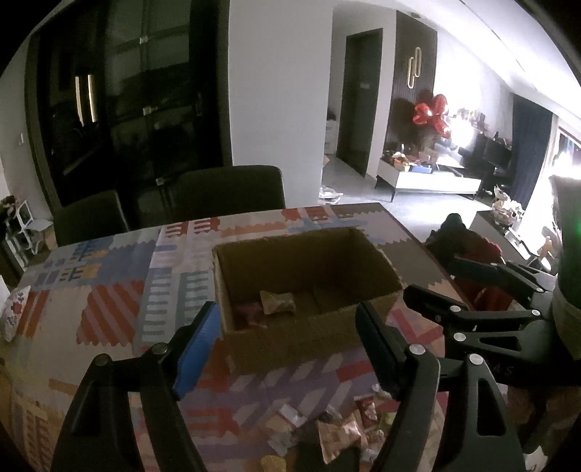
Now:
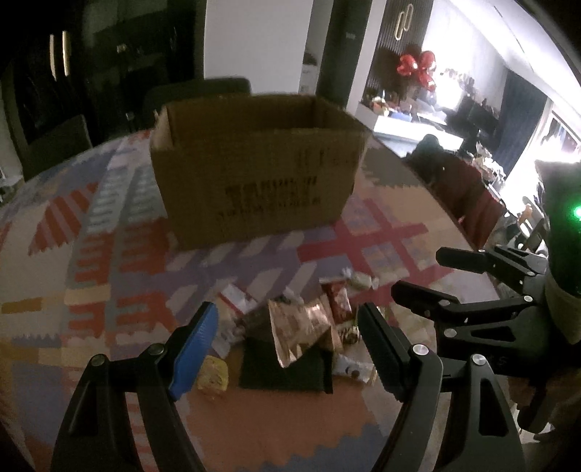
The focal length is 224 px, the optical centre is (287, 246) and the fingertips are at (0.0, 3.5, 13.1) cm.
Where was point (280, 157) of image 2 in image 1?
[330, 326]
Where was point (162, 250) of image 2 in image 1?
[223, 373]
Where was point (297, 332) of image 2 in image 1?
[337, 442]
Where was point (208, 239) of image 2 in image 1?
[265, 368]
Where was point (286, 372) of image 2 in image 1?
[328, 466]
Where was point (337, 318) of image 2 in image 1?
[366, 425]
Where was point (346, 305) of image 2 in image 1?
[373, 416]
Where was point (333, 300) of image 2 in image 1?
[363, 413]
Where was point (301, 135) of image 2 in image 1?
[348, 313]
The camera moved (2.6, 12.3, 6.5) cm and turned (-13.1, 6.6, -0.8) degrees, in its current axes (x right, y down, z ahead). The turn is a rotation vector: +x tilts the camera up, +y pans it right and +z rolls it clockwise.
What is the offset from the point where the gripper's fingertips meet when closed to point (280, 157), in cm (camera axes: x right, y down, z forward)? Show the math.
In image 1: (330, 326)
Lens distortion: too large to triangulate
Depth ≈ 20.7 cm
Right of the camera ≈ -0.7 cm
Down from the camera ≈ -8.8 cm
Offset = (right, down, depth) − fingertips = (-0.7, -8.8, 20.7) − (0.0, 3.5, 13.1) = (-0.7, -12.3, 7.6) cm
If I closed now, would that point be between the fingertips? no
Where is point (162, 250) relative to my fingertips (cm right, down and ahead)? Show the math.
In image 1: (223, 373)
Lens distortion: too large to triangulate
Depth ≈ 27.2 cm
Right of the camera ≈ -17.2 cm
Down from the camera ≈ 0.5 cm
Offset = (right, down, depth) − fingertips = (-17.2, 0.5, 27.2) − (0.0, 3.5, 13.1) = (-17.2, -3.0, 14.1) cm
If I closed now, would that point be between the fingertips? no
